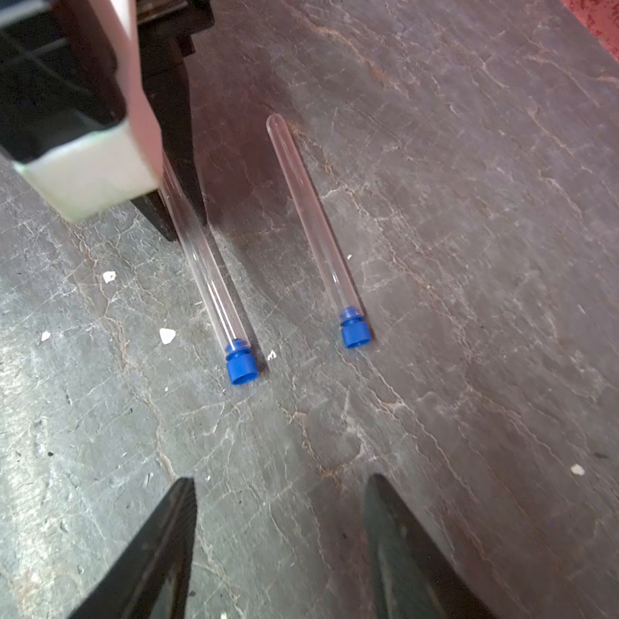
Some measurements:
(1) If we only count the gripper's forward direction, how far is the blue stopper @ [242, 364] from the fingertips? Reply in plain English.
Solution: That'd be 8.7cm.
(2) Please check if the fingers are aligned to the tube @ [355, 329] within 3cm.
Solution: no
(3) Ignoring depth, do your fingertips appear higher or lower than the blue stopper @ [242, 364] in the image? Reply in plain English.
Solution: The fingertips are lower in the image.
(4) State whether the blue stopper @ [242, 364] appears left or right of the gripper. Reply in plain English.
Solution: Looks like left.
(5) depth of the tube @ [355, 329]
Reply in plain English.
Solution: Close to 19.4cm.
